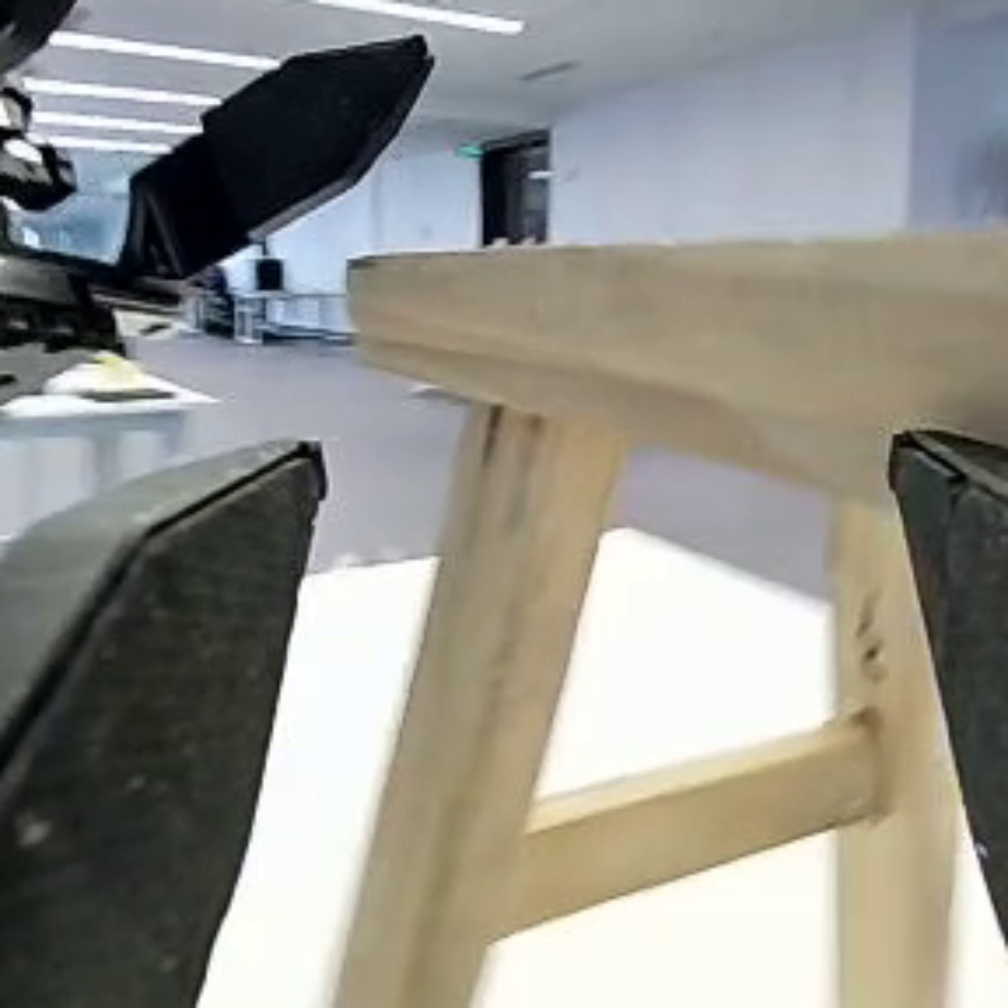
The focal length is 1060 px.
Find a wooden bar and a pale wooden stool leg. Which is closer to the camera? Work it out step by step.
Wooden bar: at (624, 838), depth ≈ 22.4 cm
Pale wooden stool leg: at (530, 498), depth ≈ 17.5 cm
Compare the depths: 17.5 < 22.4
Closer: pale wooden stool leg
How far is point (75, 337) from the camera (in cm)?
22.6
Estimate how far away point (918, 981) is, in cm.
29.4
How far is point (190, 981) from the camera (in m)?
0.074
